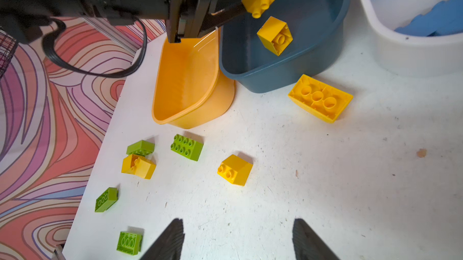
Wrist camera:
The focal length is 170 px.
Prompt: If someone crossed the yellow lego at (322,99) over to the gripper's opposite side, would it move right or left as seen by the camera?
Response: Left

Prompt: When the yellow lego at (322,99) is dragged toward the photo's centre, which side of it trails, left or right?
Response: Right

